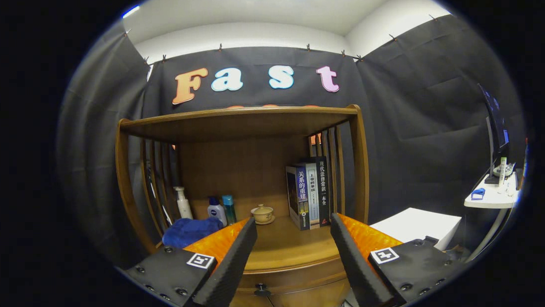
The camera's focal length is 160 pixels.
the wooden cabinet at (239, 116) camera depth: 30 cm
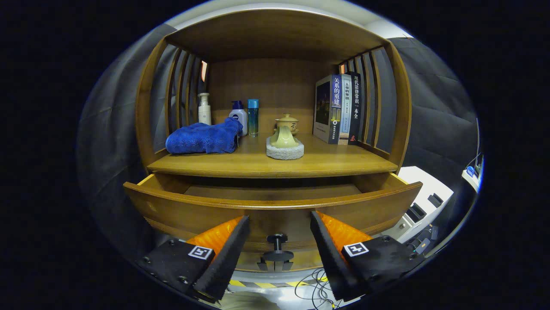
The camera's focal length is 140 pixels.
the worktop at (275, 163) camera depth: 23 cm
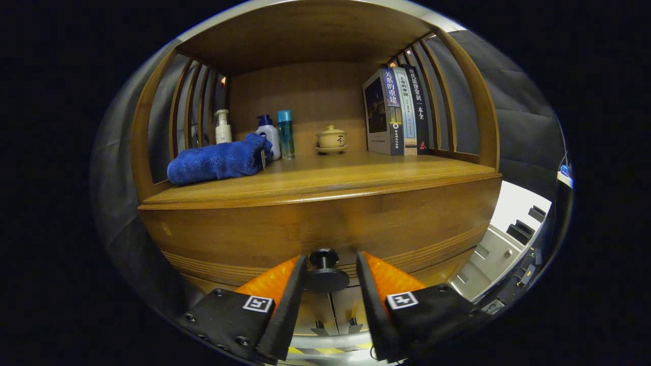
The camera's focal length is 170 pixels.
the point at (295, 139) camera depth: 45 cm
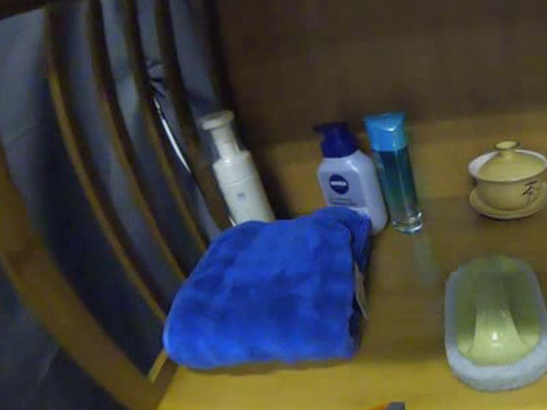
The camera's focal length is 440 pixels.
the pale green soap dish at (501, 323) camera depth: 22 cm
